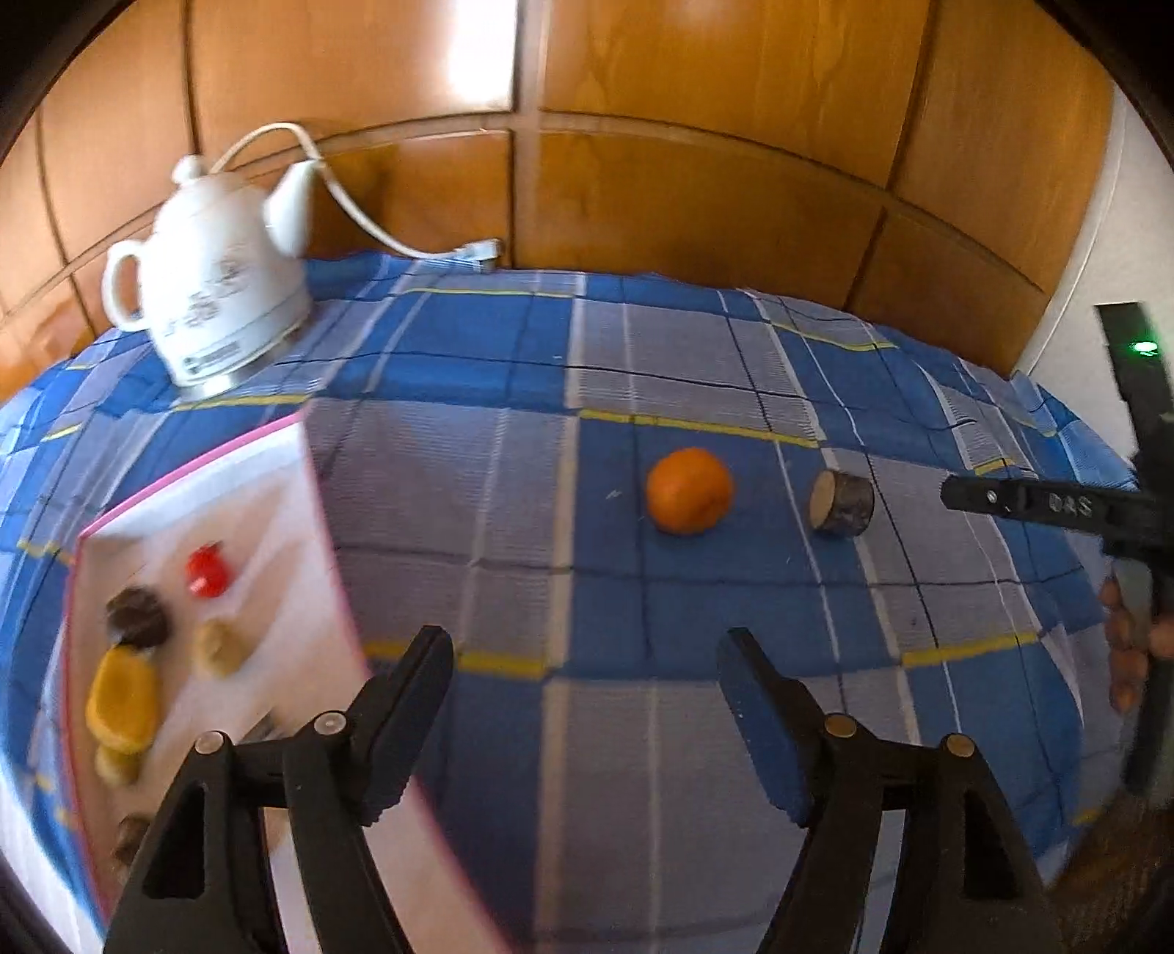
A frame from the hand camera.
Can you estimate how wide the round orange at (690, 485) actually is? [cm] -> 4.3 centimetres
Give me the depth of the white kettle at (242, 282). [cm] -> 22.3 centimetres from the camera.
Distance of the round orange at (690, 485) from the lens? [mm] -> 199 millimetres.
